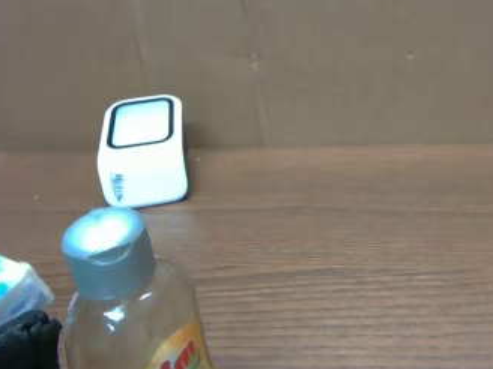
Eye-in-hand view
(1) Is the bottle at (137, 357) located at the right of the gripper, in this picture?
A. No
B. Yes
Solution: A.
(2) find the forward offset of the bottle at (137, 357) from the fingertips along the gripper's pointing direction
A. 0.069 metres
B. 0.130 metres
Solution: A.
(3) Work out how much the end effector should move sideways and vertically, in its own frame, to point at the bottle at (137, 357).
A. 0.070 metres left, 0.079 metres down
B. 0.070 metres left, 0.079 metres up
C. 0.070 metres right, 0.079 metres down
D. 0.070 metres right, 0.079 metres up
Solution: A.
